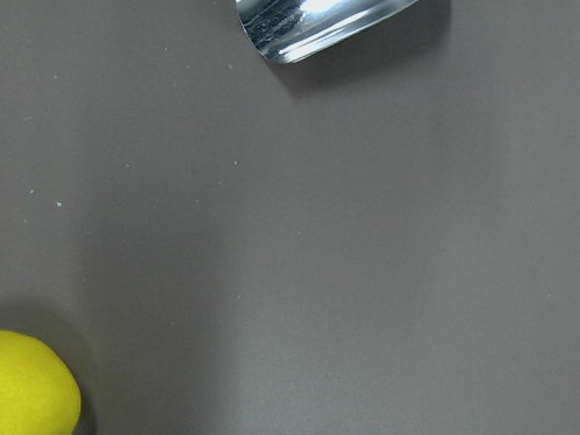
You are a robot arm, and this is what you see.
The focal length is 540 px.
- the spot at x=452, y=307 / the spot at x=354, y=244 distance (cm): 7.4
- the spot at x=484, y=311 observed depth (cm): 33.7
- the spot at x=452, y=307 depth from viewpoint (cm): 33.8
- distance from camera to the spot at x=50, y=374 (cm): 31.4
